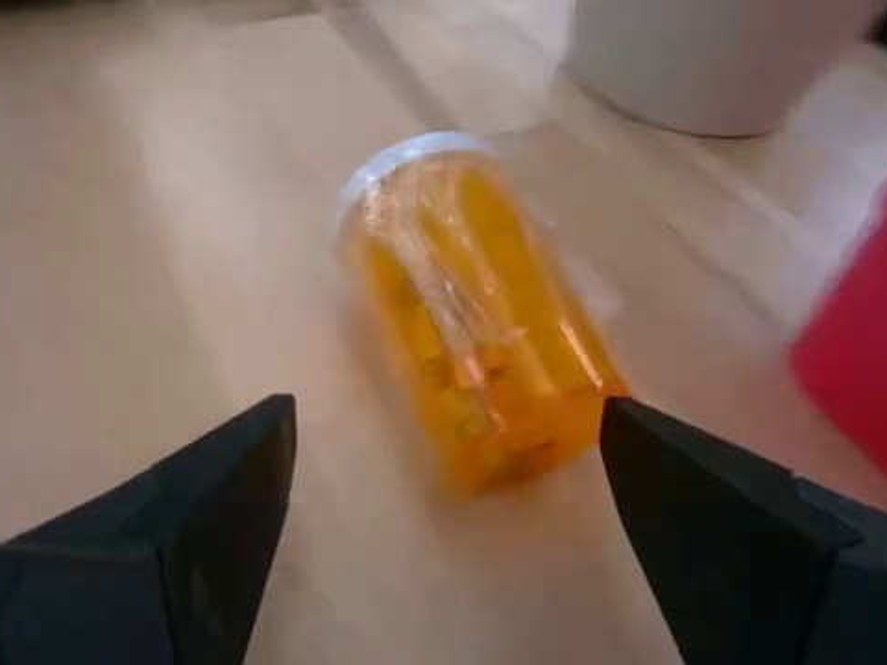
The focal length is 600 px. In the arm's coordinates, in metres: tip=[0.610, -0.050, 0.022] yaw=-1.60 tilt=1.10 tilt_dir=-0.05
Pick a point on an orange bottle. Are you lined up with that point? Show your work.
Orange bottle: at (479, 318)
Spot straight below the gripper: (436, 501)
Error right in the image ≈ 0.006 m
Error up in the image ≈ 0.023 m
Image right, in the arm's axes = (cos(yaw), sin(yaw)) = (cos(-1.60), sin(-1.60)) = (-0.029, -1.000)
Image up, in the arm's axes = (-sin(yaw), cos(yaw)) = (1.000, -0.029)
Move = error right × image right + error up × image up = 0.006 × (-0.029, -1.000) + 0.023 × (1.000, -0.029) = (0.023, -0.007) m
New position = tip + move = (0.610, -0.050) + (0.023, -0.007) = (0.633, -0.057) m
Distance to move = √(0.023² + (-0.007)²) = 0.024 m
Lined up (within 0.02 m)? 0.024 ≥ 0.02, so no
